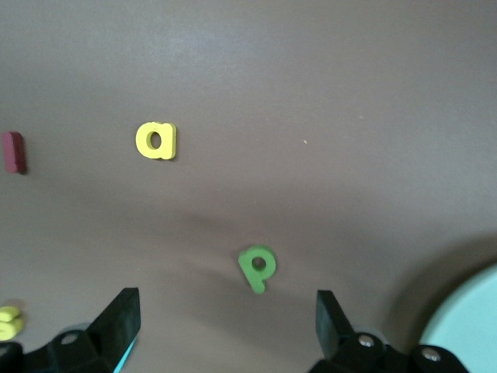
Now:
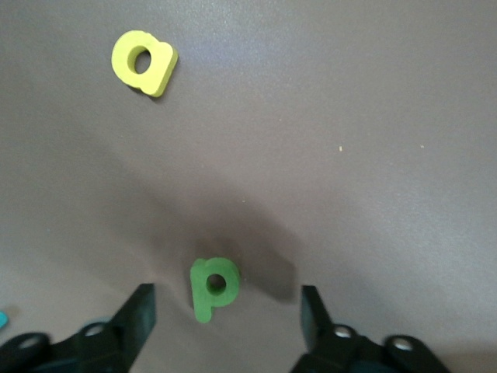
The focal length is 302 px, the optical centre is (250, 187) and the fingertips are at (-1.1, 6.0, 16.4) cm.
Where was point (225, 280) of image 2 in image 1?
[264, 259]
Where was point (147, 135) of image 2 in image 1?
[175, 184]
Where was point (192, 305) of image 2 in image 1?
[248, 284]
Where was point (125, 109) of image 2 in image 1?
[155, 173]
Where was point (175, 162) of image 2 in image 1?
[200, 194]
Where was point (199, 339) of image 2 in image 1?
[263, 306]
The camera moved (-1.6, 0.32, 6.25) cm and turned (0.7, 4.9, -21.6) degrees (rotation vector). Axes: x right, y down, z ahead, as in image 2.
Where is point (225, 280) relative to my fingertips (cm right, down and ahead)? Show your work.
Same point in image 1: (264, 259)
Lens distortion: small
With the camera's turn undone = (264, 259) rotated by (-0.7, -4.9, 21.6) degrees = (210, 258)
Disparity in y = 258 - 280 = -22 px
Pixels from centre = 258 - 187 = 71 px
Depth = (focal length * move down - pixels from centre * move ahead) / disparity = (302 * 0.32 - 71 * 6.25) / (-22) = (96.64 - 443.75) / (-22) = -347.11 / (-22) = 15.8 cm
Right of the camera = (x - centre x) * depth / focal length = (225 - 250) * 15.8 / 302 = -1.3 cm
Down from the camera = (y - centre y) * depth / focal length = (280 - 187) * 15.8 / 302 = 4.9 cm
Offset = (right, down, depth) - fingertips = (-1.3, 4.9, 15.8) - (-1.1, 6.0, 16.4) = (-0.2, -1.1, -0.6) cm
Would the fingertips close on that exact spot? maybe
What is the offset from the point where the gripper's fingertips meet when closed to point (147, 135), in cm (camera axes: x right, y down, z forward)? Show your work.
Same point in image 1: (175, 184)
Lens distortion: small
With the camera's turn undone = (175, 184) rotated by (-0.7, -4.9, 21.6) degrees = (153, 155)
Disparity in y = 155 - 135 = 20 px
Pixels from centre = 155 - 187 = -32 px
Depth = (focal length * move down - pixels from centre * move ahead) / disparity = (302 * 0.32 - (-32) * 6.25) / 20 = (96.64 - (-200)) / 20 = 296.64 / 20 = 14.8 cm
Right of the camera = (x - centre x) * depth / focal length = (147 - 250) * 14.8 / 302 = -5.0 cm
Down from the camera = (y - centre y) * depth / focal length = (135 - 187) * 14.8 / 302 = -2.5 cm
Offset = (right, down, depth) - fingertips = (-5.0, -2.5, 14.8) - (-1.1, 6.0, 16.4) = (-3.9, -8.5, -1.6) cm
Would the fingertips close on that exact spot? no
